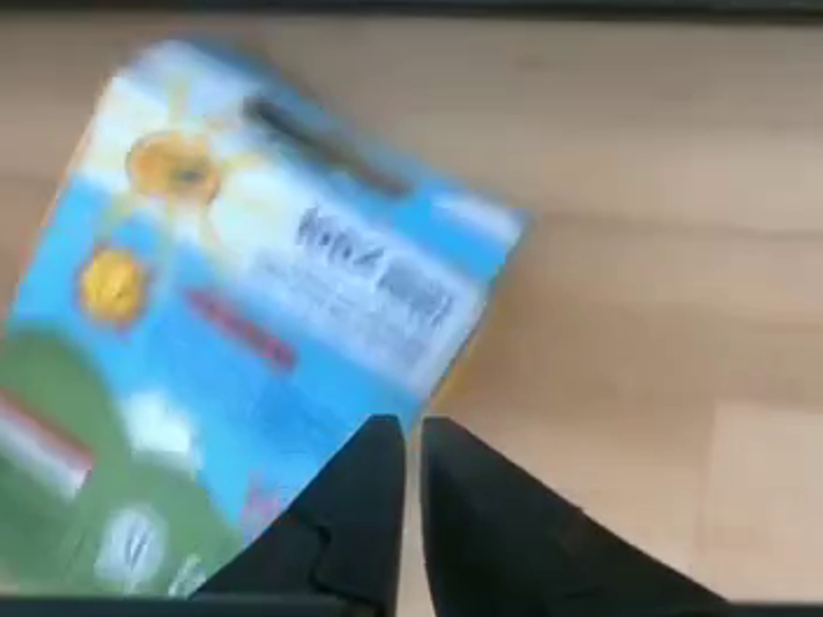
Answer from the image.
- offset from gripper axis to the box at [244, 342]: 1.1 inches left, 0.3 inches up
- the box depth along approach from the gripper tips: 0.7 inches
